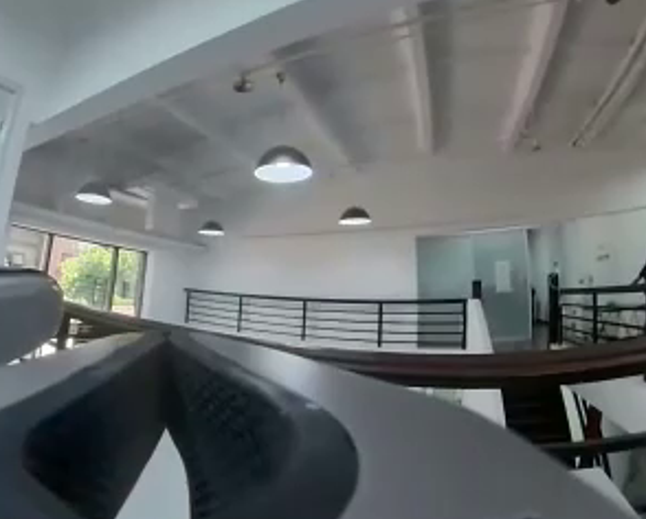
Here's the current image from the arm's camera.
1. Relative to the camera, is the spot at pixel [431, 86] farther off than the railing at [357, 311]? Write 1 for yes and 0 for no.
0
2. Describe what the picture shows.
It shows the upper level of a white-walled indoor space with dark railings, hanging lamps, a window and a glass panel, with part of a grey and black gripper up close.
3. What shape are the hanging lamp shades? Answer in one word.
Dome
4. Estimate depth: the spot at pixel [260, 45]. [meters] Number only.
1.26
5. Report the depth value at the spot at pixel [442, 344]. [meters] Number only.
7.04
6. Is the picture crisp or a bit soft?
The picture is a bit soft, with fine details blurred.
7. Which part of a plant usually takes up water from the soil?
The roots
